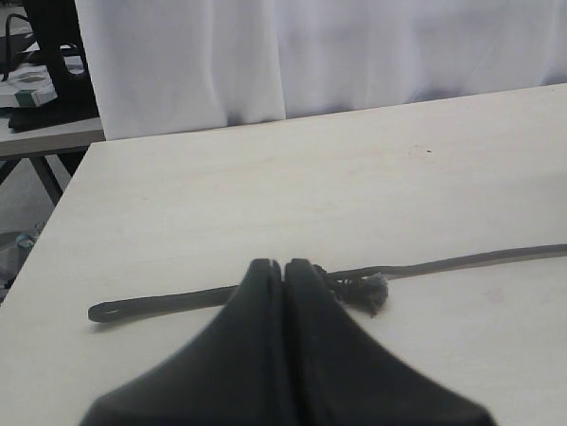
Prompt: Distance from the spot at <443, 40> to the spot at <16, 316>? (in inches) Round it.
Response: roughly 24 in

